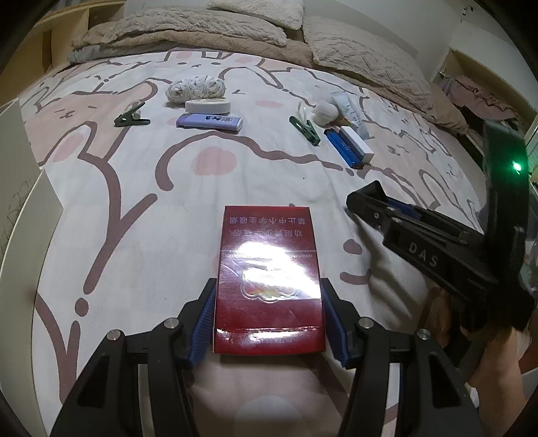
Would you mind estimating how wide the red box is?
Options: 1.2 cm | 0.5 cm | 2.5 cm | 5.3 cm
5.3 cm

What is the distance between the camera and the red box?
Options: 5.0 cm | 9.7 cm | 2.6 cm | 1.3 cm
9.7 cm

